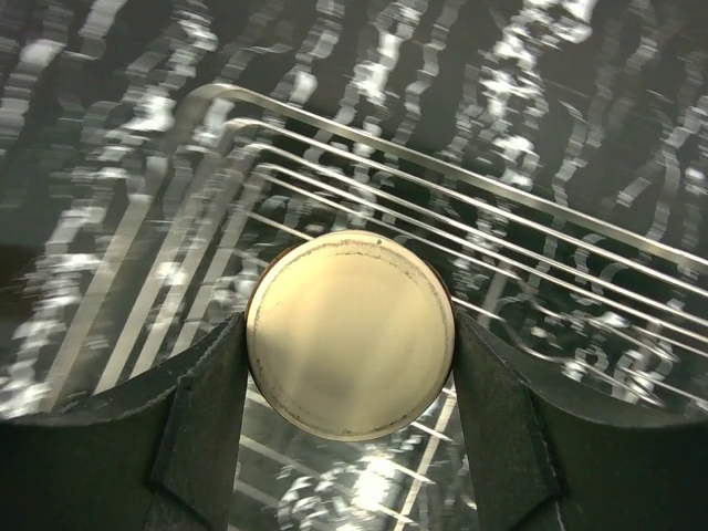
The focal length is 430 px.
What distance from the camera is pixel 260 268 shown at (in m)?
0.342

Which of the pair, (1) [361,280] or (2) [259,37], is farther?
(2) [259,37]

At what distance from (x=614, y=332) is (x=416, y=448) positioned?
0.560 feet

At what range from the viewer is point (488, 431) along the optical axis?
0.377 feet

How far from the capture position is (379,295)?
133 mm

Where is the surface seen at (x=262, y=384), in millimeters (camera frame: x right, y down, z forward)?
(-29, 35, 133)

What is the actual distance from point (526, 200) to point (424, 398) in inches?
9.72

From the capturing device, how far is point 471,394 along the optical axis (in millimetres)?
131

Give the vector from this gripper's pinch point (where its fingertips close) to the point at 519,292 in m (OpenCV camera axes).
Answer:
(0.124, -0.002, 0.179)

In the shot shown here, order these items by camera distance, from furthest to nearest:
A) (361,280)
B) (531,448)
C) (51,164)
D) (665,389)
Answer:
(51,164) > (665,389) > (361,280) > (531,448)

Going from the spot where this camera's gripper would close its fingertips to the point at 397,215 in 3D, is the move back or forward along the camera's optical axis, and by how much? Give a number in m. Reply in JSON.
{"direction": "forward", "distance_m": 0.192}

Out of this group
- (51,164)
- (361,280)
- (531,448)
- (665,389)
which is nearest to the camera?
(531,448)

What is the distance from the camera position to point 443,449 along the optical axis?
317 millimetres

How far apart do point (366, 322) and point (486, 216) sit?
0.763ft

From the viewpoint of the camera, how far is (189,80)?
367 millimetres

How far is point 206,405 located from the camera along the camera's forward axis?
10.3 centimetres

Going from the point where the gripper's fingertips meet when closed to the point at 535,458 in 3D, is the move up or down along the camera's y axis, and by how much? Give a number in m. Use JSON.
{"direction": "down", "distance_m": 0.018}

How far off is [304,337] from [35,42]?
0.429 meters

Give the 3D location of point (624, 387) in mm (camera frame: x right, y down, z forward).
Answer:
(195, 86, 314)

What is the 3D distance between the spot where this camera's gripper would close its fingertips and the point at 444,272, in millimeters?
197

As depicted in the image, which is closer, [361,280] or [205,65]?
[361,280]

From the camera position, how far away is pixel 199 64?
36.9 cm

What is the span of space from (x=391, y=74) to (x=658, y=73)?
0.214 m

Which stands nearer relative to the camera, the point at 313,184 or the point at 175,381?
the point at 175,381

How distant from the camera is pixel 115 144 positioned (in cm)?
36.4

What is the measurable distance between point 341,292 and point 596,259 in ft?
0.885

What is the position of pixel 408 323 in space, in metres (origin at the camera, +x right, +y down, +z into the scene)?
(0.016, 0.016, 0.134)
